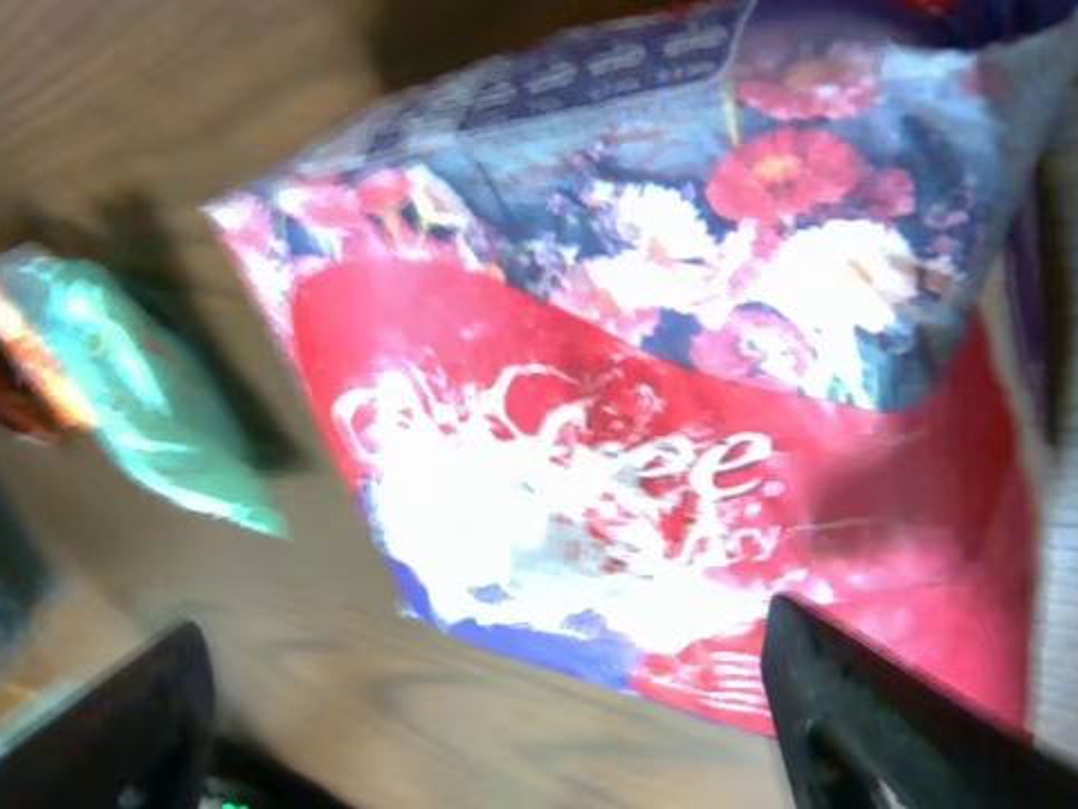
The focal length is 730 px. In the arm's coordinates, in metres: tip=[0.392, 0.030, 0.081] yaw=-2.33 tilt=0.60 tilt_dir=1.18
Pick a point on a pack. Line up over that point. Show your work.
Pack: pixel (699, 428)
Where the gripper would land: (579, 515)
Error right in the image ≈ 0.014 m
Error up in the image ≈ 0.024 m
Image right, in the arm's axes = (cos(yaw), sin(yaw)) = (cos(-2.33), sin(-2.33)) = (-0.688, -0.725)
Image up, in the arm's axes = (-sin(yaw), cos(yaw)) = (0.725, -0.688)
Move = error right · image right + error up · image up = 0.014 · (-0.688, -0.725) + 0.024 · (0.725, -0.688) = (0.008, -0.027) m
New position = tip + move = (0.392, 0.030) + (0.008, -0.027) = (0.400, 0.003) m
Length of the move = √(0.008² + (-0.027)²) = 0.028 m
Lined up already (within 0.02 m)? 0.028 ≥ 0.02, so no
